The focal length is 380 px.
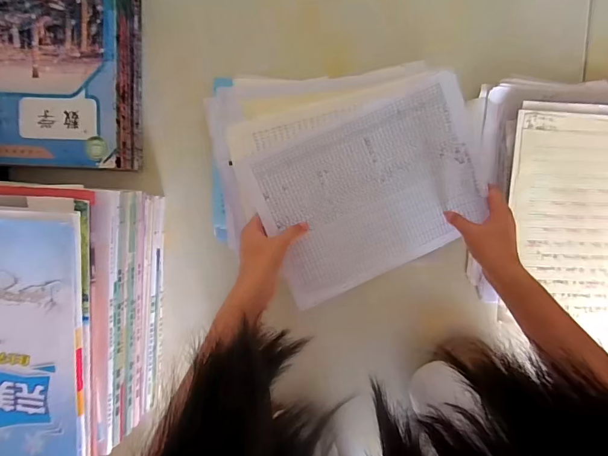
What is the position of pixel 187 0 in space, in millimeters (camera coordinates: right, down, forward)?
(-154, -301, 498)

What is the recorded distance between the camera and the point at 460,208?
487 mm

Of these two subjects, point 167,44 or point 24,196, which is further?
point 167,44

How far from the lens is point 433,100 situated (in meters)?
0.473

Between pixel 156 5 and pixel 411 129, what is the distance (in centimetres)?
37.3

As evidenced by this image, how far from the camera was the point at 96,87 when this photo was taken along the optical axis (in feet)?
1.504

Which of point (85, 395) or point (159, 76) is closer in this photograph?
point (85, 395)

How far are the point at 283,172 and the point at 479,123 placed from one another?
274 millimetres

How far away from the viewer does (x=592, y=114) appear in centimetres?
48.0

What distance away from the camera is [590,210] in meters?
0.496

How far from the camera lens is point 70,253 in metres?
0.374

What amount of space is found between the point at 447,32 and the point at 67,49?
484mm

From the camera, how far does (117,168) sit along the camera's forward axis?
480mm

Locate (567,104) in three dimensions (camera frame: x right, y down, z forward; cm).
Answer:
(33.6, -15.8, 48.1)

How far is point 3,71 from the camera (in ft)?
1.509

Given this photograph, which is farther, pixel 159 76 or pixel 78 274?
pixel 159 76

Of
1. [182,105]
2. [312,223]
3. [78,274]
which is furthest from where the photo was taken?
[182,105]

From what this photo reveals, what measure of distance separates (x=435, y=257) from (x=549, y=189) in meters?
0.169

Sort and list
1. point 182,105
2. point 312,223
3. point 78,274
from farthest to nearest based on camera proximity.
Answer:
point 182,105
point 312,223
point 78,274

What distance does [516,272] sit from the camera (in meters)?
0.411

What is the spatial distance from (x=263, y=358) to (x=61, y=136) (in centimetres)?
38.8

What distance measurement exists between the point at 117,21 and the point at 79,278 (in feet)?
1.023

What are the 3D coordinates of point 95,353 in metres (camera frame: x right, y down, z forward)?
(-0.222, 0.134, 0.401)
